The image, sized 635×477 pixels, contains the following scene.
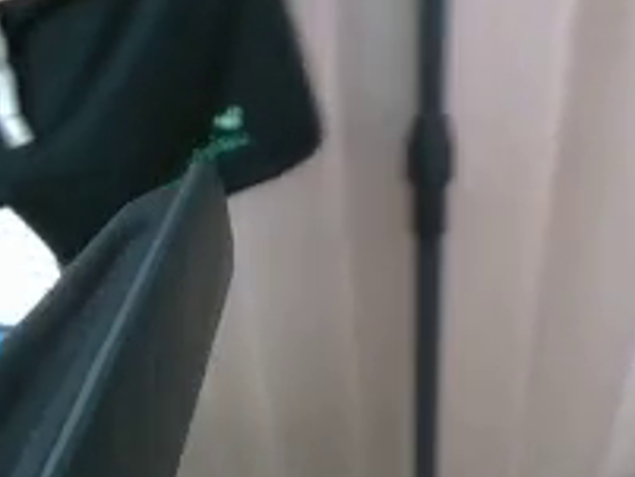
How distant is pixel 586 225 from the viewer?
3.303 feet

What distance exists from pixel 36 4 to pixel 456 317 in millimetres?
548

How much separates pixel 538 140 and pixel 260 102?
269 mm

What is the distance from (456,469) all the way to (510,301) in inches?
10.98

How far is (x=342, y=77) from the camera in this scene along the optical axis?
0.997 meters

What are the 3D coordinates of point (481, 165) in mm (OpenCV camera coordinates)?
(158, -68, 967)

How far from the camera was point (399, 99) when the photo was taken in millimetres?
955

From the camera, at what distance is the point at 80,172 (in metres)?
0.807

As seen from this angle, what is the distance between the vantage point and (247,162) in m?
0.926

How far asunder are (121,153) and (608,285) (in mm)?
501

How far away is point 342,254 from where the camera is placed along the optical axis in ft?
3.752

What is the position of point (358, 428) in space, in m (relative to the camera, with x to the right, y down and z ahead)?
(0.057, 0.244, 1.324)

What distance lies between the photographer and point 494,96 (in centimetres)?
91.8

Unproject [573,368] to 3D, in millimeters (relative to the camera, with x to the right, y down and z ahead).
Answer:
(291, 148, 1129)

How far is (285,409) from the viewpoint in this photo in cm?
123.3

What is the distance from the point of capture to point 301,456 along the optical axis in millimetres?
1302

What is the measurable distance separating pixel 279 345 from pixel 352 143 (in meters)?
0.261
